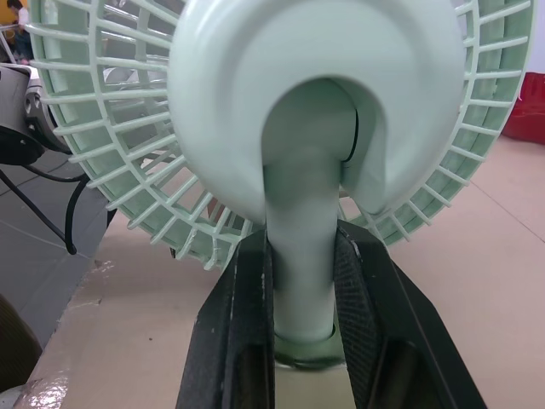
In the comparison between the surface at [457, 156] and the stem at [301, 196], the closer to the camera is the stem at [301, 196].
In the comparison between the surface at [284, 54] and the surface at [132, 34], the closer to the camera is the surface at [284, 54].
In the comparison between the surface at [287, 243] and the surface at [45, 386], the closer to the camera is the surface at [287, 243].
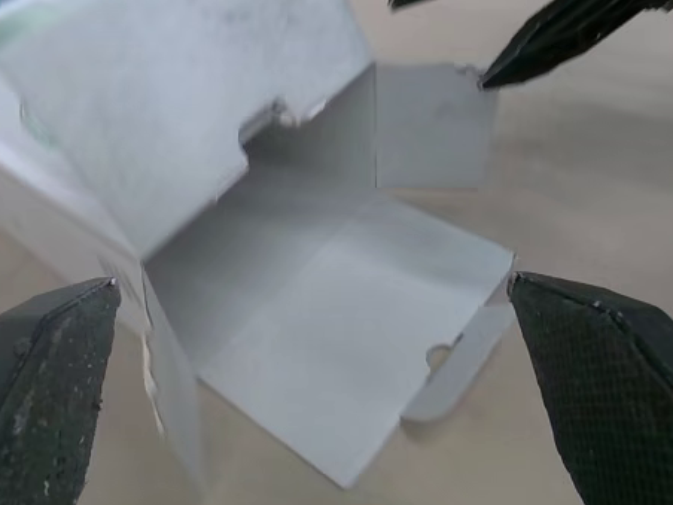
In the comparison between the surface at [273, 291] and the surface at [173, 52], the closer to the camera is the surface at [173, 52].
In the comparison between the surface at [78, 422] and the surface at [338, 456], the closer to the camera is the surface at [78, 422].
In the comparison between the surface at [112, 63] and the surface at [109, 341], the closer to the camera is the surface at [109, 341].
